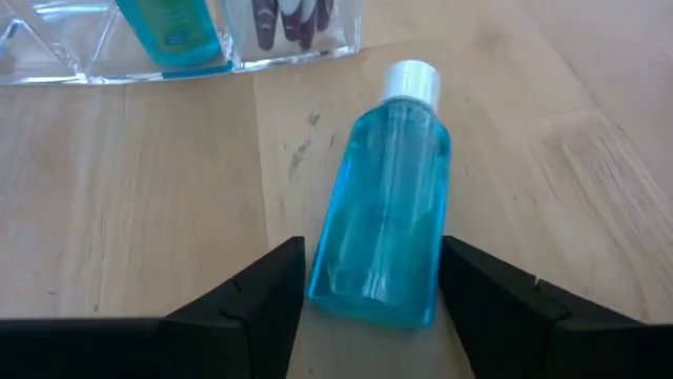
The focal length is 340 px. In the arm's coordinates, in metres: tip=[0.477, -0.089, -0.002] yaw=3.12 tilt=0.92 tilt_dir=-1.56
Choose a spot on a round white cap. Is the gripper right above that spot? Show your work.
Round white cap: at (412, 77)
Where the gripper would land: (371, 247)
Error right in the image ~ 0.013 m
Error up in the image ~ 0.040 m
Image right, in the arm's axes = (cos(yaw), sin(yaw)) = (cos(3.12), sin(3.12)) = (-1.000, 0.022)
Image up, in the arm's axes = (-sin(yaw), cos(yaw)) = (-0.022, -1.000)
Move = error right * image right + error up * image up = 0.013 * (-1.000, 0.022) + 0.040 * (-0.022, -1.000) = (-0.014, -0.040) m
Target = tip + move = (0.477, -0.089) + (-0.014, -0.040) = (0.463, -0.129) m
Distance to move = sqrt((-0.014)**2 + (-0.040)**2) = 0.042 m
Lined up (within 0.02 m)? 0.042 >= 0.02, so no
